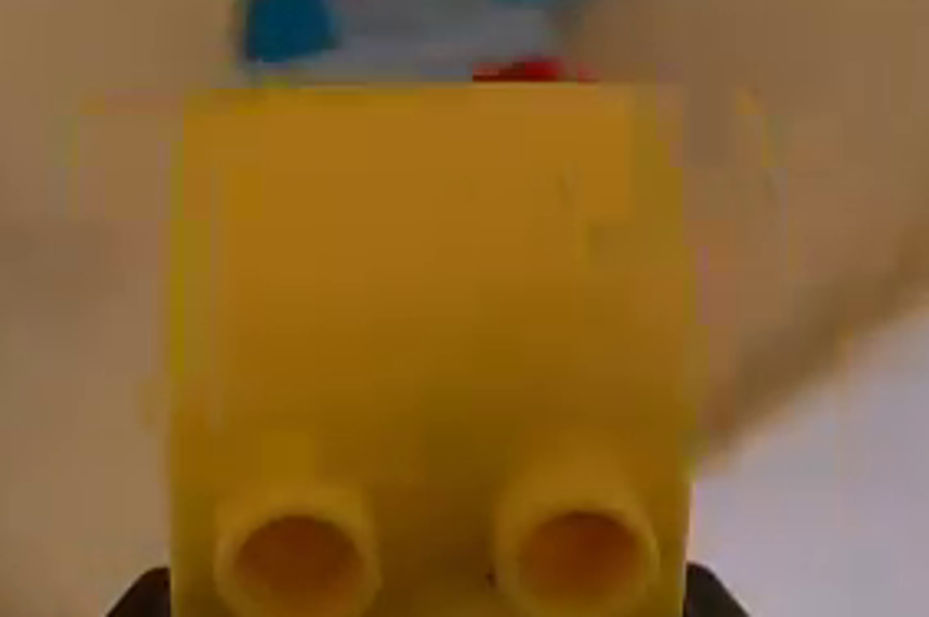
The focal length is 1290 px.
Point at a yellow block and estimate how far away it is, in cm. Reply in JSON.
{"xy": [438, 379], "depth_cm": 7.8}
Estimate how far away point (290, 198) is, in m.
0.081
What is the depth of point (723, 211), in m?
0.174
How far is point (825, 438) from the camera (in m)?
0.176
